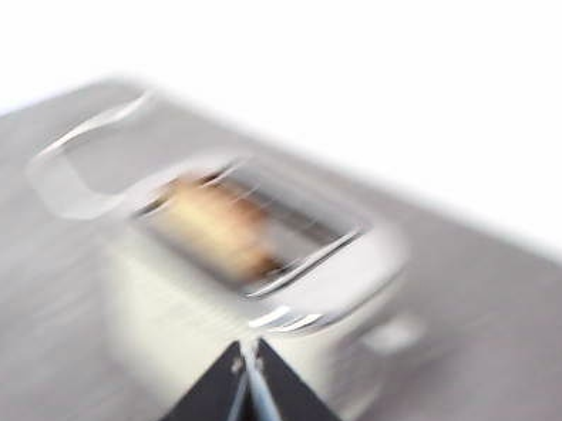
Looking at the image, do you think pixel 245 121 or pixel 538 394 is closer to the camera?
pixel 538 394

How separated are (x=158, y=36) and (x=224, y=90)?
5.92 inches

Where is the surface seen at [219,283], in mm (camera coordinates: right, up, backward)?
(-46, -55, -478)

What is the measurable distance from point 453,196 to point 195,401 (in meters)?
0.821

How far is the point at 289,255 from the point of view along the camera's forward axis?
19.70 inches

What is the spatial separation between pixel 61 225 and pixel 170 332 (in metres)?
0.331

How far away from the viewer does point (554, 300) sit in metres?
0.734

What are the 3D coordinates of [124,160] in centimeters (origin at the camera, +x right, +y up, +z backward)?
(-23.4, 7.6, -95.2)

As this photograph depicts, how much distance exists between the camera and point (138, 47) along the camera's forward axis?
44.63 inches

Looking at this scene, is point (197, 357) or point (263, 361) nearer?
point (263, 361)

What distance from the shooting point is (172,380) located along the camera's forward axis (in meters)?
0.591

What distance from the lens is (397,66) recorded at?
2.772 ft

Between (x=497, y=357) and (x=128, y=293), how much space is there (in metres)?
0.374

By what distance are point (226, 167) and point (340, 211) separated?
0.404ft

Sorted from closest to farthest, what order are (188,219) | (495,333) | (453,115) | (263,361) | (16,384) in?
(263,361) → (188,219) → (16,384) → (495,333) → (453,115)

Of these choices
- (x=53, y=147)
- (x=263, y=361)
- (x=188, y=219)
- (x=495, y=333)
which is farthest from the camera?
(x=53, y=147)

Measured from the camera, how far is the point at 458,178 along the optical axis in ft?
2.843

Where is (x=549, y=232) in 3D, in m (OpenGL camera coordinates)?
(0.333, -0.028, -0.817)

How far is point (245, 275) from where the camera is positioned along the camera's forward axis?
47.9cm

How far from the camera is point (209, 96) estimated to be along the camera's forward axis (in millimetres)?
1087

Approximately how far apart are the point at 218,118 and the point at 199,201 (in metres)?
0.544

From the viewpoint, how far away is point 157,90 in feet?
3.780
